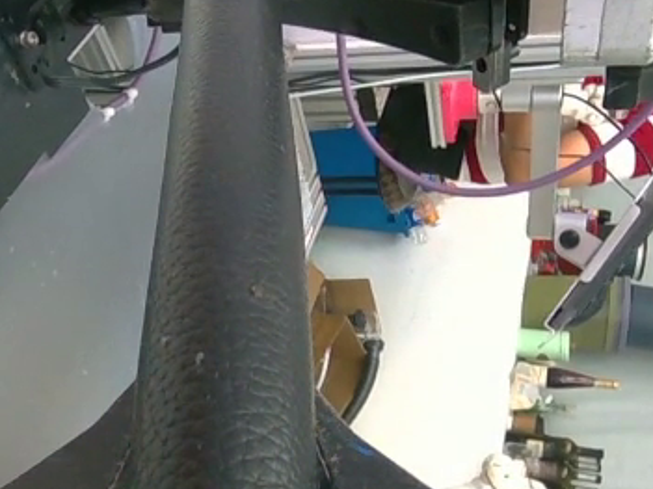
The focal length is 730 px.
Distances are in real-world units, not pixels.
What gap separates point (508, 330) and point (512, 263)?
28.1 cm

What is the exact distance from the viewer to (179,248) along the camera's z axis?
105 mm

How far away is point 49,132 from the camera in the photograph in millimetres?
514

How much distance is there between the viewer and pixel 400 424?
2.509 metres

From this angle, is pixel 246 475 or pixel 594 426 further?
pixel 594 426

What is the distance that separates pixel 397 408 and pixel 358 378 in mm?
249

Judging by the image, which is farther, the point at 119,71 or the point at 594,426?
the point at 594,426

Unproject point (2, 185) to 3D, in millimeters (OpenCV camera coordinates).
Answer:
(-217, -40, 470)

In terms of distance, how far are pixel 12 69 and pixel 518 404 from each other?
7.853 ft

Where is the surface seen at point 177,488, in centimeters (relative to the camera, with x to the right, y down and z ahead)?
(-1.7, 2.7, 7.9)

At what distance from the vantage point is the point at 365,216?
2.834m

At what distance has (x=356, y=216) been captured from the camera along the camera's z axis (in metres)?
2.839

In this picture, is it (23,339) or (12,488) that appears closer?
(12,488)

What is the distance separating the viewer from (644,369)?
2685 millimetres

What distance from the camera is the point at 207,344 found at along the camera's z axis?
0.092m

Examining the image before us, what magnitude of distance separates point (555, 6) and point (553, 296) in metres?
2.629

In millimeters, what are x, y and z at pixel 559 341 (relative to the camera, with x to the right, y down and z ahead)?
(821, 349, 2701)

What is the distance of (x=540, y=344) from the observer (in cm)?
269.6

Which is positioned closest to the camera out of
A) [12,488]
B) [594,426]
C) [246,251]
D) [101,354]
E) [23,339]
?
[12,488]

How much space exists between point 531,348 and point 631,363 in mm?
351

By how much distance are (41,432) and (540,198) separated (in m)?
0.621

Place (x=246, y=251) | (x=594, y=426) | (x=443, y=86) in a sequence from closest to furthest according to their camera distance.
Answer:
(x=246, y=251) → (x=443, y=86) → (x=594, y=426)

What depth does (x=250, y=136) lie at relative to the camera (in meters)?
0.122
